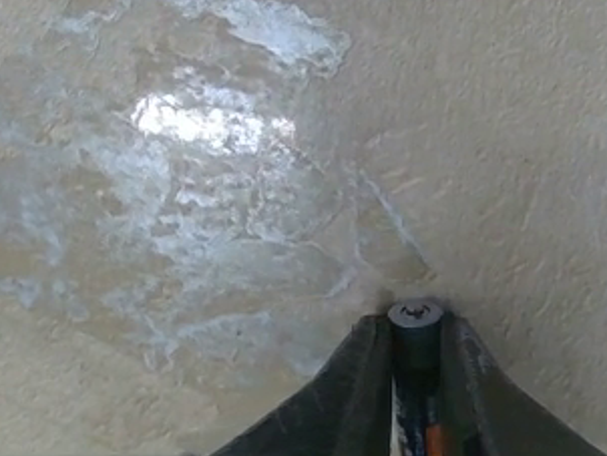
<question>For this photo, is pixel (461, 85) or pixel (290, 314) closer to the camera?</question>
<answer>pixel (461, 85)</answer>
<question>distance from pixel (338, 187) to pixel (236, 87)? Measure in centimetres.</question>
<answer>2.5</answer>
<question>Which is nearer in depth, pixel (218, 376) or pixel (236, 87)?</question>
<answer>pixel (236, 87)</answer>
